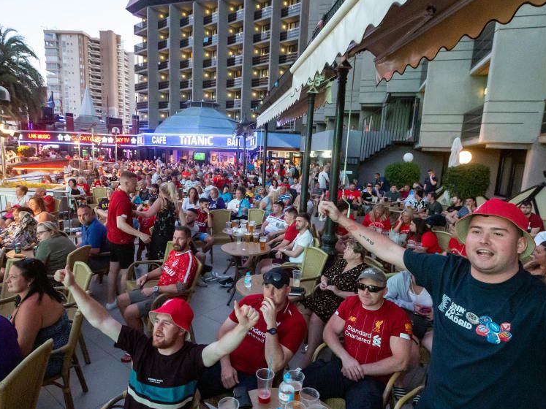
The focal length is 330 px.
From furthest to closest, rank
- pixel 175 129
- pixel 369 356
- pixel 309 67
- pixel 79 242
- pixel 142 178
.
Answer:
1. pixel 175 129
2. pixel 142 178
3. pixel 79 242
4. pixel 309 67
5. pixel 369 356

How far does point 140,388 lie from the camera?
6.35ft

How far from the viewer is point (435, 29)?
114 inches

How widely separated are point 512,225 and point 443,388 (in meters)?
0.84

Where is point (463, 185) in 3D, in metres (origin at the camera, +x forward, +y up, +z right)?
(11.97, 0.66, 6.73)

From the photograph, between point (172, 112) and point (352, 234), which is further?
point (172, 112)

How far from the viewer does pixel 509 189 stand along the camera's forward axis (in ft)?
45.4

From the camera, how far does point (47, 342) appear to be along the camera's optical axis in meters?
2.00

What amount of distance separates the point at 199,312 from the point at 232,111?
39406mm

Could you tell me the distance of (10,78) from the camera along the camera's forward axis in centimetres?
1753

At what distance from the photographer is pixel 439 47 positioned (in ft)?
9.82

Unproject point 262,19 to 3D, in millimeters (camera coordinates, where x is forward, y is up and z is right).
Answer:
(38742, 21109, -1228)

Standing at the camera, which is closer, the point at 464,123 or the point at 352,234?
the point at 352,234

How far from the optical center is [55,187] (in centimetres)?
1096

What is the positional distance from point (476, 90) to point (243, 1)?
33.1m

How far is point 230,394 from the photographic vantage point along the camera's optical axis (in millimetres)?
2415

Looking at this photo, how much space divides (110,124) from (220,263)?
115ft

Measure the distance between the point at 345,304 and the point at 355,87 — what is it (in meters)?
21.3

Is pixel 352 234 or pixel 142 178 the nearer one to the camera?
pixel 352 234

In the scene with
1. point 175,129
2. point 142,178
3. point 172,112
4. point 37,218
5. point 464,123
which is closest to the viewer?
point 37,218

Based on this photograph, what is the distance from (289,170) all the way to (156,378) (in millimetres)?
19494

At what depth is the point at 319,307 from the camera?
3.54m

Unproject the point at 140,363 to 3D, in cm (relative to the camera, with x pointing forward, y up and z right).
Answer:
(197, -98, -82)
